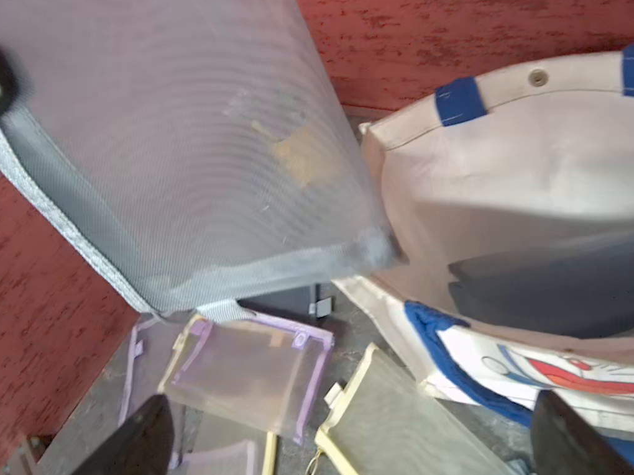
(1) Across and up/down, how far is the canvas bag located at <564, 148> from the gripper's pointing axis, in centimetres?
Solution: The in-plane displacement from the gripper axis to the canvas bag located at <564, 148> amounts to 19.4 centimetres right and 5.2 centimetres down.
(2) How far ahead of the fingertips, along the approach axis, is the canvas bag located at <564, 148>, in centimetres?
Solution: Something like 28.5 centimetres.
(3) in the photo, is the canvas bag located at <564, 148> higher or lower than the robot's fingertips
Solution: In the photo, the canvas bag located at <564, 148> appears higher than the robot's fingertips.
